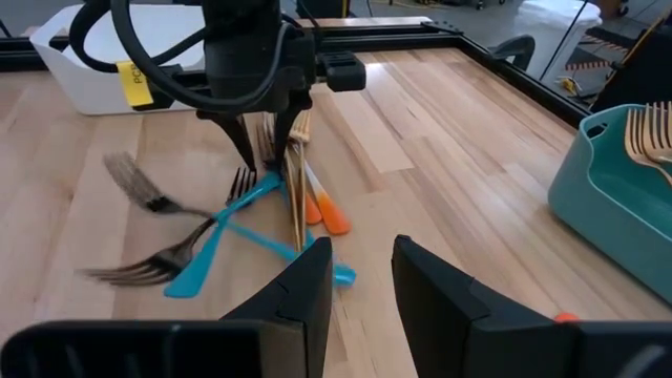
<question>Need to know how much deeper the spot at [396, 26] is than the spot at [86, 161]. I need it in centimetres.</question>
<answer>31.8 cm</answer>
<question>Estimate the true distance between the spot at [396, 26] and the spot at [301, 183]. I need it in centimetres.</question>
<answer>47.6 cm</answer>
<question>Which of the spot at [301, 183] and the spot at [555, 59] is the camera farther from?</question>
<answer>The spot at [555, 59]</answer>
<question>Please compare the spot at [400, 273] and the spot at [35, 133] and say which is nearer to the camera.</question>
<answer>The spot at [400, 273]</answer>
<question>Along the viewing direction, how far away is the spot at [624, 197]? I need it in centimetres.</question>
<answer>33.9 cm</answer>
